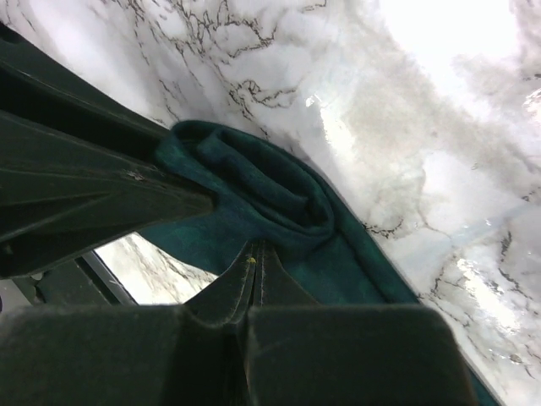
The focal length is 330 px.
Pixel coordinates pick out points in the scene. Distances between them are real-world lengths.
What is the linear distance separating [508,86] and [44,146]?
15.0 cm

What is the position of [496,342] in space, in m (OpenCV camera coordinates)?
(0.102, 0.063, 0.149)

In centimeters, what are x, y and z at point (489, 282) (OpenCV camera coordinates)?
(9.4, 3.4, 14.1)

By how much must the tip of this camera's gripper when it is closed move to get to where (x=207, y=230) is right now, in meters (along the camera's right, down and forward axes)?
(-0.022, -0.008, -0.005)

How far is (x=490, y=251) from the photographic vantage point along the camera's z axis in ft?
0.449

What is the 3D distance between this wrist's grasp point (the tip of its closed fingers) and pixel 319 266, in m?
0.031

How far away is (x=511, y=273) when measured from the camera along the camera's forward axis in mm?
136

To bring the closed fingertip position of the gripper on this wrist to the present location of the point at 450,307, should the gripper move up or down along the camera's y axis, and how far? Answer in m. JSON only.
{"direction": "down", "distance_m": 0.028}

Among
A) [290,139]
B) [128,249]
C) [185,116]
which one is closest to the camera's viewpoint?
[290,139]

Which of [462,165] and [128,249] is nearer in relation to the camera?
[462,165]

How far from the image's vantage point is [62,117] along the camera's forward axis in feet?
0.348

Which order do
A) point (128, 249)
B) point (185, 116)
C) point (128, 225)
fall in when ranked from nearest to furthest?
point (128, 225)
point (185, 116)
point (128, 249)

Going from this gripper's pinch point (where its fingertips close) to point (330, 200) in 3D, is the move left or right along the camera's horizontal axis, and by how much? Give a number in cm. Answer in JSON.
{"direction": "right", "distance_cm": 3.4}

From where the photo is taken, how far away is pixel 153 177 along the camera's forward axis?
113 millimetres

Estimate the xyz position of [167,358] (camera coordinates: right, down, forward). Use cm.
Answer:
(-1.0, 1.5, 3.2)

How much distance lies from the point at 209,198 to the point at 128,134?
0.037m

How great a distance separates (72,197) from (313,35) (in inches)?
4.38

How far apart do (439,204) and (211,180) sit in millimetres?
95

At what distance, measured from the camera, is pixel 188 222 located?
144 mm

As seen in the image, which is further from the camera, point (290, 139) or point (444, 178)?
point (290, 139)

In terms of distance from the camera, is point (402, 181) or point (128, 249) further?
point (128, 249)

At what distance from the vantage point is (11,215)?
10.2 cm

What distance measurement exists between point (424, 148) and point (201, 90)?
112 mm

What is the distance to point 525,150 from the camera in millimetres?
120

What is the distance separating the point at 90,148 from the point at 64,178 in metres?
0.012

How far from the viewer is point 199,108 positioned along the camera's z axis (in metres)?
0.177

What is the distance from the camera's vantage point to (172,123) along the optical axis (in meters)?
0.189
